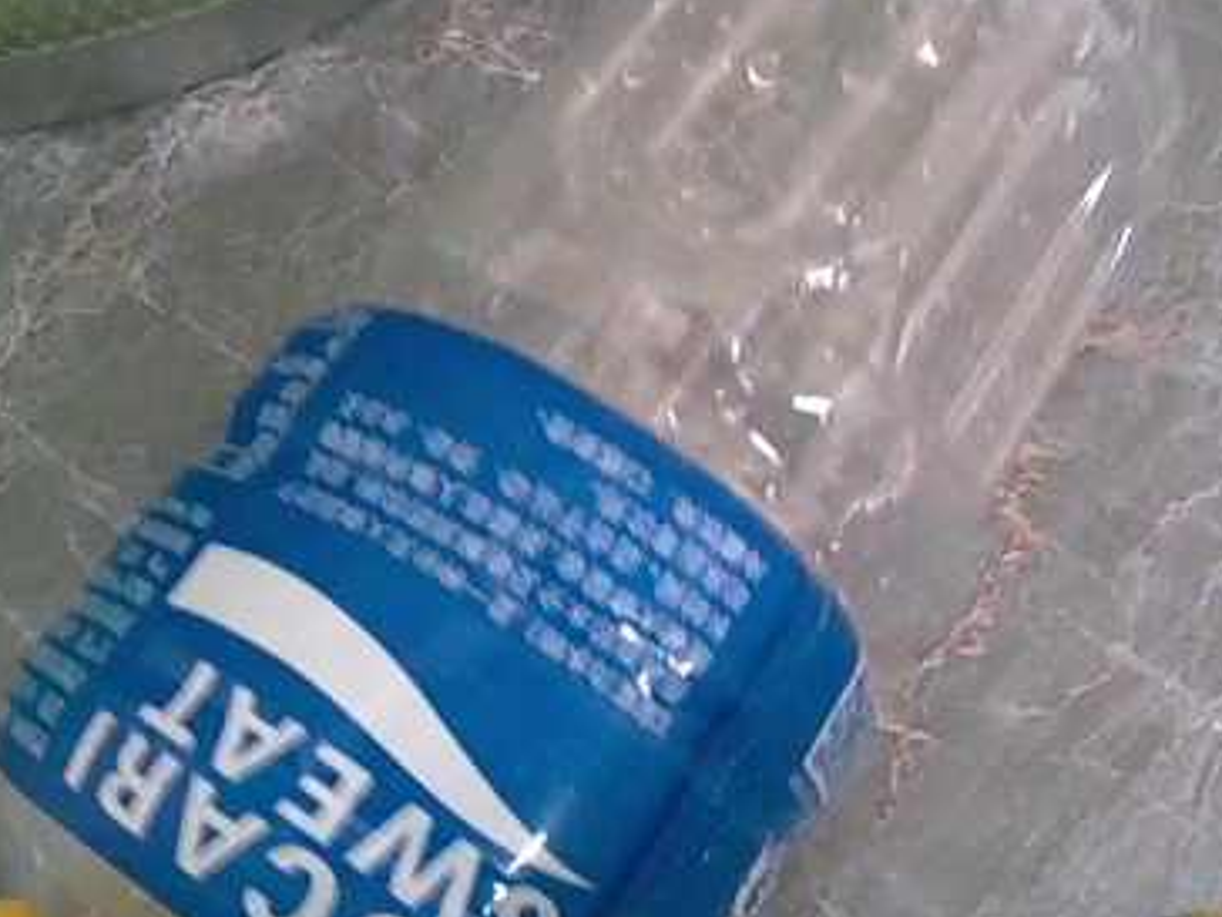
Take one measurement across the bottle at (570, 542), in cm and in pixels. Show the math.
Actual size: about 5.6 cm
Endpoints: (303, 329), (843, 761)
Apparent size = sqrt((843 - 303)^2 + (761 - 329)^2) = 692 px
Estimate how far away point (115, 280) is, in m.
0.161
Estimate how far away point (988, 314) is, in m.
0.112
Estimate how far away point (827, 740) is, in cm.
10.4
